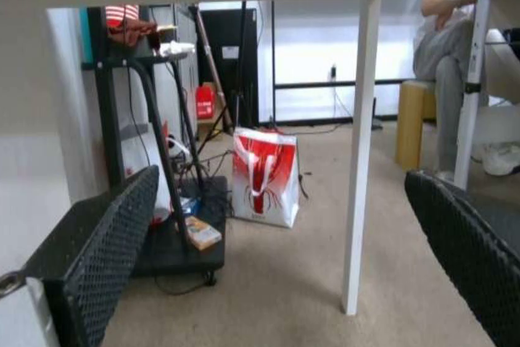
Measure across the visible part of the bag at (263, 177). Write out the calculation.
Real span ≈ 29.1 cm
Opposite edges: (233, 177), (297, 178)
Apparent span = √((297 − 233)² + (178 − 177)²) = 64 px
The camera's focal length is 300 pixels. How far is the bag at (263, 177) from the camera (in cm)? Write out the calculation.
Depth = focal length × real span ÷ apparent span = 300 × 29.1 ÷ 64 = 136.4 cm
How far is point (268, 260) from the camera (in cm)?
113.5
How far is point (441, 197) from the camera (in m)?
0.098
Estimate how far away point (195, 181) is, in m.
1.535
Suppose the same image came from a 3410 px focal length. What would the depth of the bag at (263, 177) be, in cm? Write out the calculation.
Depth = focal length × real span ÷ apparent span = 3410 × 29.1 ÷ 64 = 1550.5 cm
